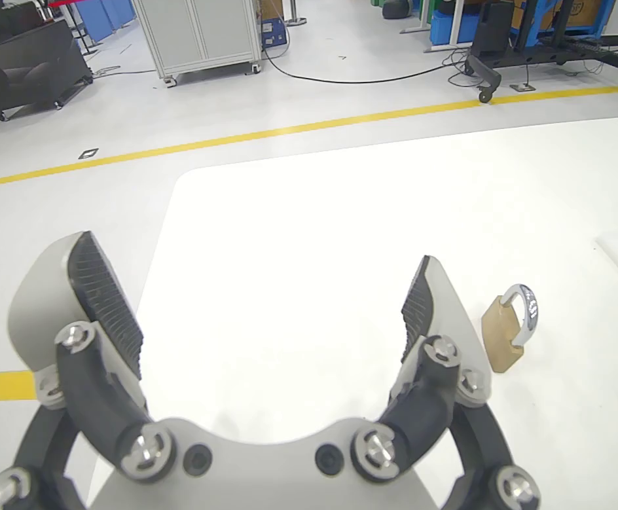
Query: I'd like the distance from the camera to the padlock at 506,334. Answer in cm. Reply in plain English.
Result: Along the camera's viewing axis, the padlock at 506,334 is 22.3 centimeters out.
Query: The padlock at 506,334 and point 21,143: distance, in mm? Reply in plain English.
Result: A string stretched from the padlock at 506,334 to point 21,143 would measure 3324 millimeters.
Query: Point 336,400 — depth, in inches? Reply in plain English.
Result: The distance between the lens and point 336,400 is 9.0 inches.
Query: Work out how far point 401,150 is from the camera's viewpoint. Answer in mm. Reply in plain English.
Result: Seen from the camera, point 401,150 lies at a depth of 424 millimeters.
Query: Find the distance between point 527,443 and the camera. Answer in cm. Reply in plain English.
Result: Seen from the camera, point 527,443 lies at a depth of 20.7 centimeters.
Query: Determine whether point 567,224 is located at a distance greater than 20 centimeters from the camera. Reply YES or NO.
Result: YES
